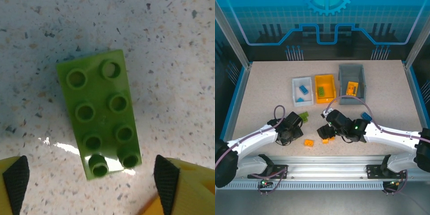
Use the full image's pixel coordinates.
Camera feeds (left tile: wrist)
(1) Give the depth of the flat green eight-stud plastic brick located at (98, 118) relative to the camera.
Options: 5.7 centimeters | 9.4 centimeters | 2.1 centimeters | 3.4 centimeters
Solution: 9.4 centimeters
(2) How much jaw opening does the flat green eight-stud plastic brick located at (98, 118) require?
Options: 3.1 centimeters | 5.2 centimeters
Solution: 3.1 centimeters
